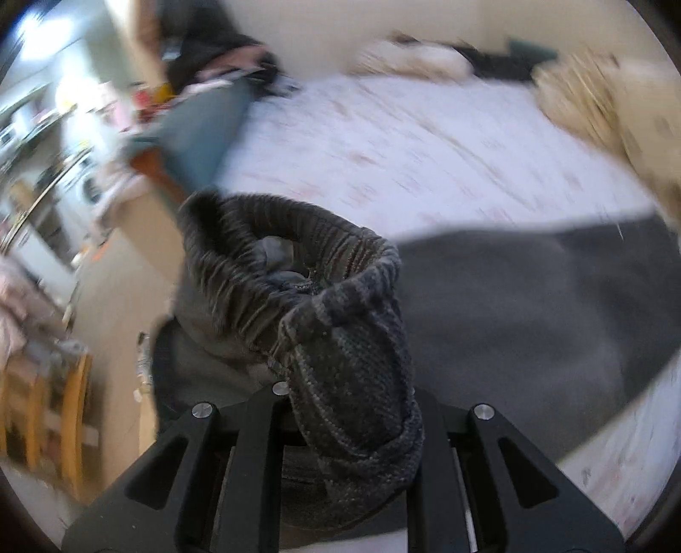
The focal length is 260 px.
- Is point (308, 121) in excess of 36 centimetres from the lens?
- Yes
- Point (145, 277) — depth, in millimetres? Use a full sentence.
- The estimated depth of point (145, 277) from the camera is 1140 millimetres.
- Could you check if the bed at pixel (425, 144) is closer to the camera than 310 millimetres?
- No
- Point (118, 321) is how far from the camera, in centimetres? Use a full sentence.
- Measured from the camera, point (118, 321) is 100.6 centimetres away.
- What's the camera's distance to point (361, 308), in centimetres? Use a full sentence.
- Point (361, 308) is at a depth of 6.5 centimetres.
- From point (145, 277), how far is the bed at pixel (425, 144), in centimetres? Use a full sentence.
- The distance separating point (145, 277) and the bed at pixel (425, 144) is roughly 143.6 centimetres.
